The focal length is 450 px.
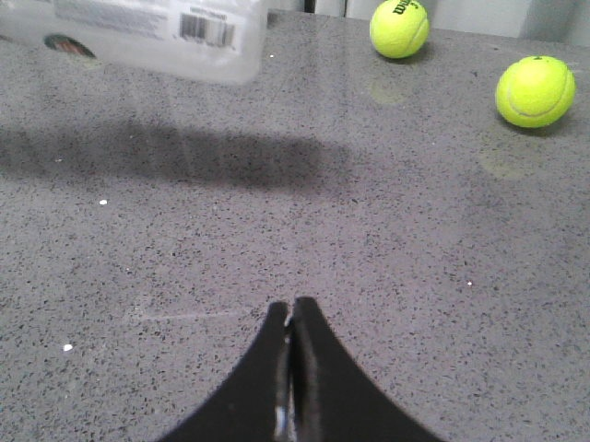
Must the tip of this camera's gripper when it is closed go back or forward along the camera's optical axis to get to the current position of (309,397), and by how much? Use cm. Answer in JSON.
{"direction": "back", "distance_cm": 4.1}

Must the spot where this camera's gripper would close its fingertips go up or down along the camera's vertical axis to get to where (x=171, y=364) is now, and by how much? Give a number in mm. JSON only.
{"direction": "down", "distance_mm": 63}

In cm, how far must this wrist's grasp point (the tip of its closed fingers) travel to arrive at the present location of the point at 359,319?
19.5

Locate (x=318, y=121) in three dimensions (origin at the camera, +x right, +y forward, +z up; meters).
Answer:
(0.027, 0.465, 0.091)

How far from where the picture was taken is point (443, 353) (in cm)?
28.6

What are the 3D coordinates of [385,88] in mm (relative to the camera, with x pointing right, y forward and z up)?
(104, 507, 135)

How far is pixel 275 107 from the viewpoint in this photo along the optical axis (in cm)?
48.3

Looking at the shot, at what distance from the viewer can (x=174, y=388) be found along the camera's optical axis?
0.272 m

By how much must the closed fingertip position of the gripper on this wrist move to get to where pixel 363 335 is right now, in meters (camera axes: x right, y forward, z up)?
(0.043, 0.178, -0.049)

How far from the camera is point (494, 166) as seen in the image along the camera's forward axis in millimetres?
411

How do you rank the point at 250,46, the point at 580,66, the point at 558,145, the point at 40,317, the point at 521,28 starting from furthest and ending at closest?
the point at 521,28 > the point at 580,66 > the point at 558,145 > the point at 40,317 > the point at 250,46

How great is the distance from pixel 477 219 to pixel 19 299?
345 mm

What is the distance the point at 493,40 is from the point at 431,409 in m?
0.495

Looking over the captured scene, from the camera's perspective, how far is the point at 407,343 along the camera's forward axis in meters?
0.291

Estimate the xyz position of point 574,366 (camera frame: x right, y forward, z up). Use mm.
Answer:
(172, 278, -95)

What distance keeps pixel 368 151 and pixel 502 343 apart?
206mm

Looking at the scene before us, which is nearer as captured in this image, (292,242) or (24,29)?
(24,29)

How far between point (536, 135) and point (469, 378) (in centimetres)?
27.3

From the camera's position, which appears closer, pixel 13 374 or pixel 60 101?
pixel 13 374

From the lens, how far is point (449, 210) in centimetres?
37.2

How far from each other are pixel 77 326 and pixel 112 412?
0.067m

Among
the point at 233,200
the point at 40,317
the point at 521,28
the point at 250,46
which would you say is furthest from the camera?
the point at 521,28

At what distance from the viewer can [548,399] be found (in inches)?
10.42

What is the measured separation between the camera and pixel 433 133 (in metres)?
0.447

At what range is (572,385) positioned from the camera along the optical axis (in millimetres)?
270

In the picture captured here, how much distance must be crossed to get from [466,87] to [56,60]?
0.485m

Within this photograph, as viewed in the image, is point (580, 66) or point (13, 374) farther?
point (580, 66)
